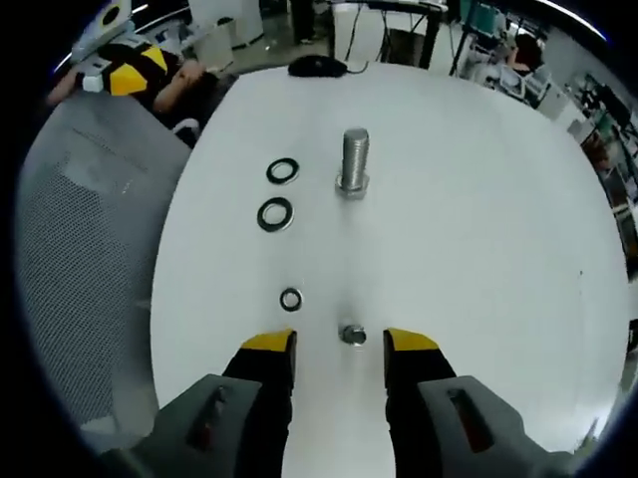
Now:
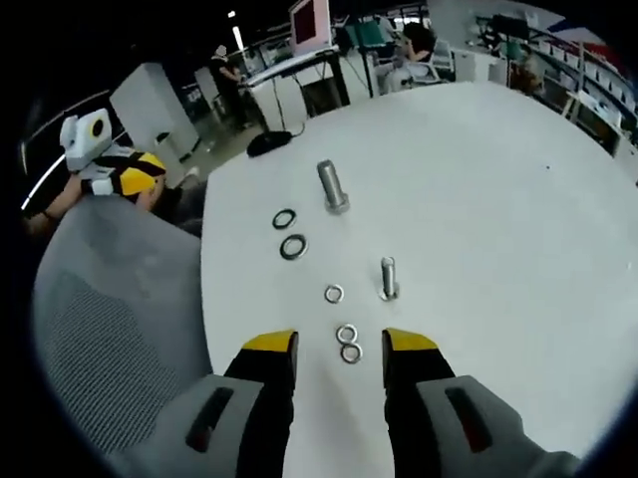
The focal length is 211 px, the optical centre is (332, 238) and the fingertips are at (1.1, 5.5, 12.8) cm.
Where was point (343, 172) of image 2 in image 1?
[376, 145]
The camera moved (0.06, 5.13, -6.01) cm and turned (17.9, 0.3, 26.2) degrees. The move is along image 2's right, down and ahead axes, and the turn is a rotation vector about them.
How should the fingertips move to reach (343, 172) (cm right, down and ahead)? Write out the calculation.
Match in image 1: (376, 145)
Lens distortion: too large to triangulate
Depth by eye: about 31.1 cm
Right of the camera: about 1.7 cm
Down from the camera: about -10.0 cm
From the fingertips = (right, down, depth) - fingertips = (1.7, -10.0, 31.1) - (1.1, 5.5, 12.8) = (0.6, -15.5, 18.3) cm
Between the fingers? no
